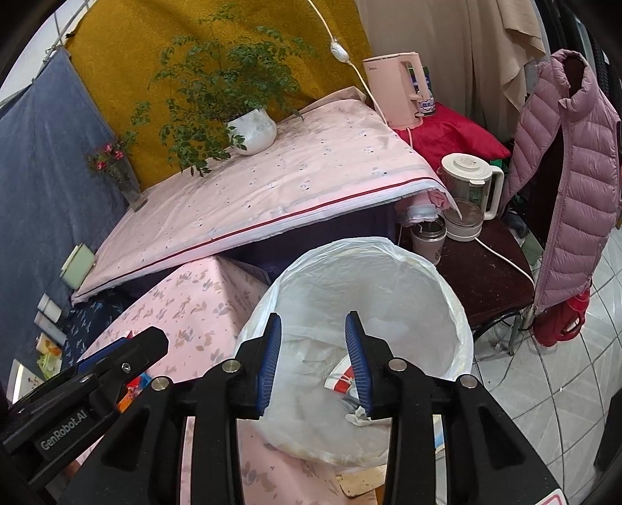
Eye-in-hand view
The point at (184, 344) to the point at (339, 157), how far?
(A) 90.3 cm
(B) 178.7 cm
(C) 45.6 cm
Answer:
C
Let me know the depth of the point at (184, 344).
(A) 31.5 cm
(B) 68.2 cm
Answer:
A
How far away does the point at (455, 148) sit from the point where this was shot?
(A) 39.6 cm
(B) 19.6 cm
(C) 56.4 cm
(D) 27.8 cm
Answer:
C
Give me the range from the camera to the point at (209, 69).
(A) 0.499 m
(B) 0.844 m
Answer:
A
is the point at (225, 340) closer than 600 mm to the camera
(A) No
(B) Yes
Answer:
B
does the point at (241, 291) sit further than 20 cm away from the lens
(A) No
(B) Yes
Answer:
B
